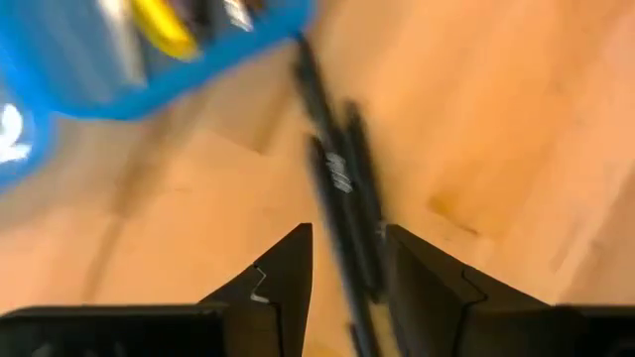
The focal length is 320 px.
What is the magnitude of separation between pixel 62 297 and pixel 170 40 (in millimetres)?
154

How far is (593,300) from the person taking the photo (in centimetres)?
17.5

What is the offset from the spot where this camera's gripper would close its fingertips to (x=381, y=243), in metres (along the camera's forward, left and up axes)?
(0.061, -0.022, -0.014)

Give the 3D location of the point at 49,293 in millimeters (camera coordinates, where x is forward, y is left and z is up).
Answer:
(179, 153, -63)

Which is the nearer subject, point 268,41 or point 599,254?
point 268,41

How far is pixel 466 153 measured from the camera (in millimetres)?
172

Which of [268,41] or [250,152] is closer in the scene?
[268,41]

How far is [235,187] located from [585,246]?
194mm

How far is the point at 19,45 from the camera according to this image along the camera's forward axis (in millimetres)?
145

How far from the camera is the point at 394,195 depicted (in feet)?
0.571

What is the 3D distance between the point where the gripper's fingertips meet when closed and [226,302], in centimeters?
5.9

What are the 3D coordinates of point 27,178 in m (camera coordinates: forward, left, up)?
(0.176, 0.162, 0.002)

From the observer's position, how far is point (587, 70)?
0.169 m

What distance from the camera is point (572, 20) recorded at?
6.61 inches

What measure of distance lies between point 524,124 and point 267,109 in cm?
13.8

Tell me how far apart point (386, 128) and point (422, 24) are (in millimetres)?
58

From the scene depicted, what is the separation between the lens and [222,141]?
0.174 m

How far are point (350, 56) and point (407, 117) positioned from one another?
0.045 m

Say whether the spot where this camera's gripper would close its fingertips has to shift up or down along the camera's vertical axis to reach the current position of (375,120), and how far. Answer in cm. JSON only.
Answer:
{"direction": "up", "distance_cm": 5.2}

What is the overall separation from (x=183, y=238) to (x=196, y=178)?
1.36 inches

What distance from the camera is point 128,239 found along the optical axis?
177 mm

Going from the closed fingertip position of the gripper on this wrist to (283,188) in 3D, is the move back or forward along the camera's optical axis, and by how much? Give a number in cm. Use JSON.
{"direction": "forward", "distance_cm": 6.5}

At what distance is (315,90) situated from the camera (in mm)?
169

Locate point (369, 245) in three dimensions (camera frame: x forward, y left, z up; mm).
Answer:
(168, -26, -33)

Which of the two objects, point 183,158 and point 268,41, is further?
point 183,158
